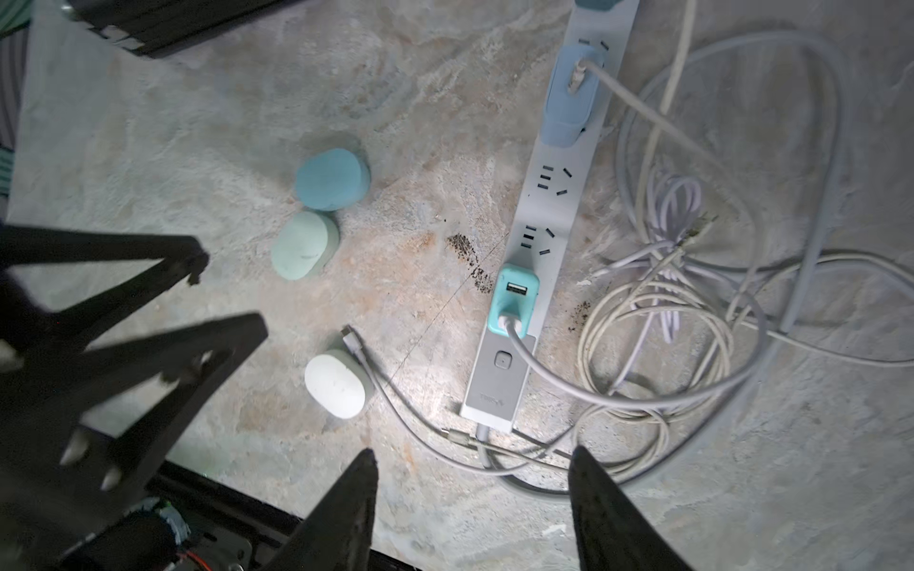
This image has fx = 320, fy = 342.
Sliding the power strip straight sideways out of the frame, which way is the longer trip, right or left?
Left.

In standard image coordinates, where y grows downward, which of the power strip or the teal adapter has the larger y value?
The teal adapter.

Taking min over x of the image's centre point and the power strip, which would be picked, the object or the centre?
The centre.

